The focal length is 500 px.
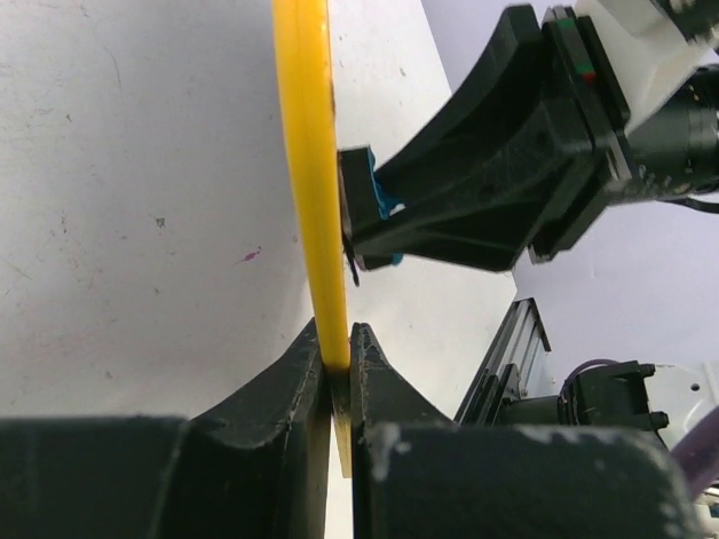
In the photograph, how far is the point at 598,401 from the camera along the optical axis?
0.449 m

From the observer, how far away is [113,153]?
0.665ft

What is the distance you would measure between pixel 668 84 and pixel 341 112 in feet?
0.868

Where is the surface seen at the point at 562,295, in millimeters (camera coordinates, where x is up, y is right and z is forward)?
(-40, 310, 754)

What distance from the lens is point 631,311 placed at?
718 mm

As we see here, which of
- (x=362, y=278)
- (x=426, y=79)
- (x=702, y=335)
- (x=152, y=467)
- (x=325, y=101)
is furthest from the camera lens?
(x=702, y=335)

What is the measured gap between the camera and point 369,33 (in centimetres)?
48.3

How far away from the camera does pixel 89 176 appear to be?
0.627ft

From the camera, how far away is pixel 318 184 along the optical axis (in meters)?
0.068

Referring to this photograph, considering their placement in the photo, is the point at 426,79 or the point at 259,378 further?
the point at 426,79

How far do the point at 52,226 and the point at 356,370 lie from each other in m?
0.134

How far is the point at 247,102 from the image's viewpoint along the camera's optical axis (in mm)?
289

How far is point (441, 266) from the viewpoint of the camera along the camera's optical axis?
0.489 meters

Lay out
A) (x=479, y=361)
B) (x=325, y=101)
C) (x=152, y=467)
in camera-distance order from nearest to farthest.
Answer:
(x=152, y=467)
(x=325, y=101)
(x=479, y=361)

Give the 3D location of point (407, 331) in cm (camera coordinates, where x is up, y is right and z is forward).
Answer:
(-4.9, 3.7, 39.1)

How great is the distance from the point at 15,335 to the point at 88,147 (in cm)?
7.9

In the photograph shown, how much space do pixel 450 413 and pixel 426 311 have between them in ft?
0.294

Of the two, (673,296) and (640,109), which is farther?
(673,296)

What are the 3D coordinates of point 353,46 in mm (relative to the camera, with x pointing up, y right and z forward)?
(199, -6, 442)

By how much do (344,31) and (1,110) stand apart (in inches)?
12.65

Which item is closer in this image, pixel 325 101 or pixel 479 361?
pixel 325 101

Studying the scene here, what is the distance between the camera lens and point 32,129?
0.579 feet

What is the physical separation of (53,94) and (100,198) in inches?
1.64
